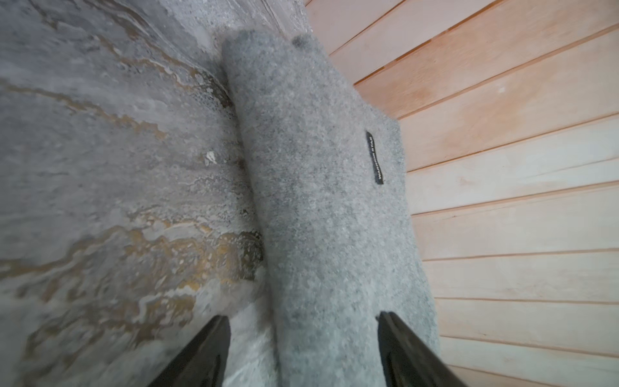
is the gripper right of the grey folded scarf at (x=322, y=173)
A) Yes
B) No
B) No

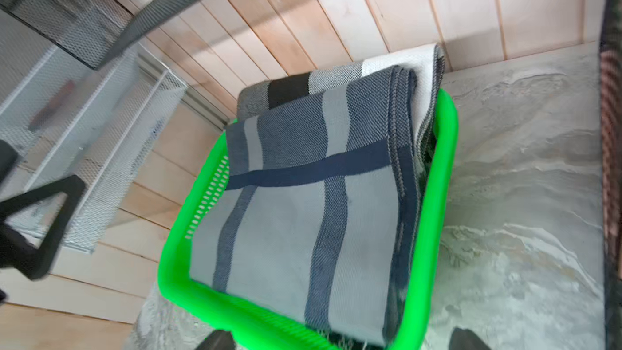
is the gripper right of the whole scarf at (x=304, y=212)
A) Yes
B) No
A) Yes

